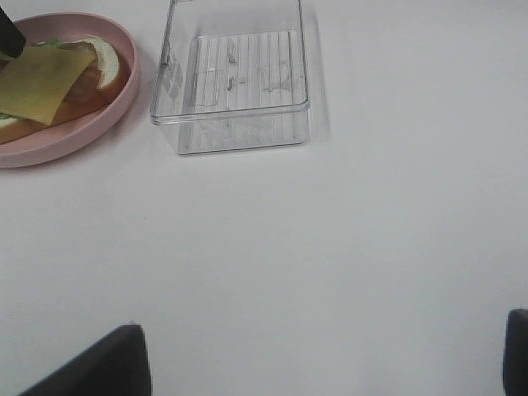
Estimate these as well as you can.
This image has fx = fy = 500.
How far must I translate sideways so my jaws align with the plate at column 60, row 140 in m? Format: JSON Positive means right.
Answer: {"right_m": -0.214}
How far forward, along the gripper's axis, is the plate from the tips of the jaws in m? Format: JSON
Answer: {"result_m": 0.331}
